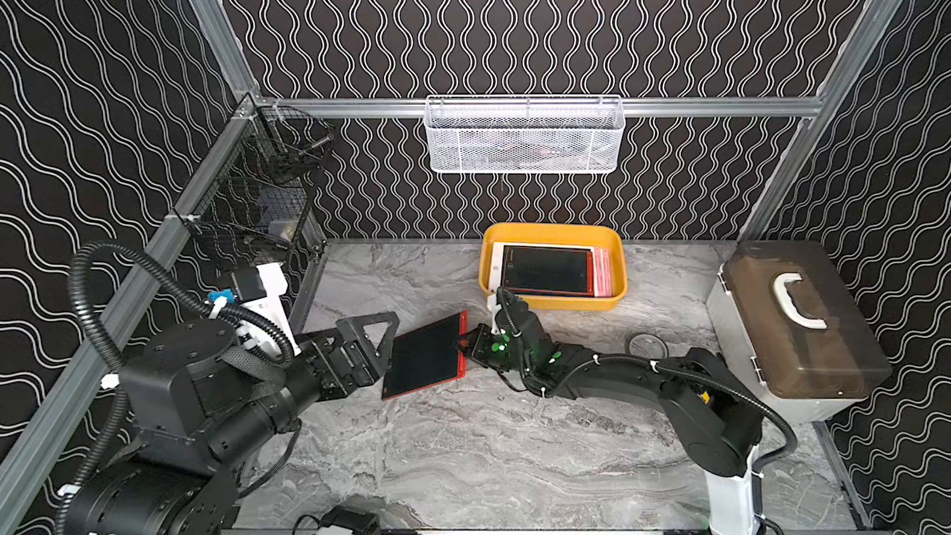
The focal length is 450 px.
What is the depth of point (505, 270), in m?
1.127
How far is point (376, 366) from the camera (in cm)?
43.3
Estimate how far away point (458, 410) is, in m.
0.927
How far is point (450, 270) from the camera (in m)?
1.160
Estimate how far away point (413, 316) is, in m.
1.073
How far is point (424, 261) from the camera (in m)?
1.184
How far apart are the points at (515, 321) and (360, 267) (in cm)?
62.0
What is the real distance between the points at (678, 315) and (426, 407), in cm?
62.3
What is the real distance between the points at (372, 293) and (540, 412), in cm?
51.2
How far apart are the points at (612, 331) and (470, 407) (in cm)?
37.4
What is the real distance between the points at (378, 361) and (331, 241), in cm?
91.7
